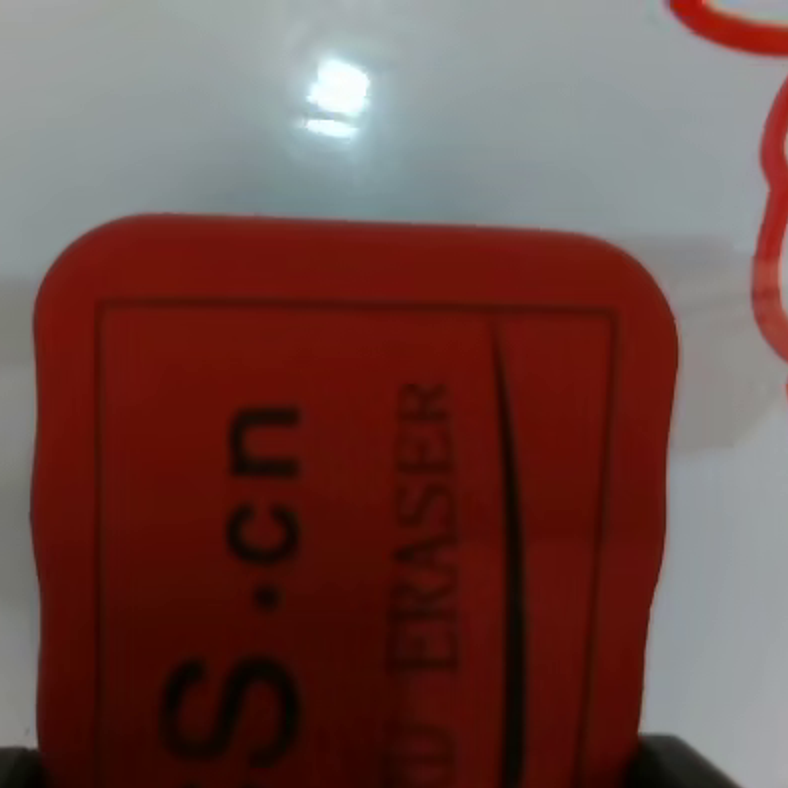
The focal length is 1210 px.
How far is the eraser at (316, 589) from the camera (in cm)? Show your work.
True span ≈ 5.6 cm
Edge pixels: (41, 586), (653, 594)
Span in the image = √((653 − 41)² + (594 − 586)²) = 612 px
Distance from the camera = focal length × true span ÷ span in the image = 1210 × 5.6 ÷ 612 = 11.1 cm
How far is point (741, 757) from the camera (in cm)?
17.0
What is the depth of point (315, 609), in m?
0.111
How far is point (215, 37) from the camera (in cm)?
14.4
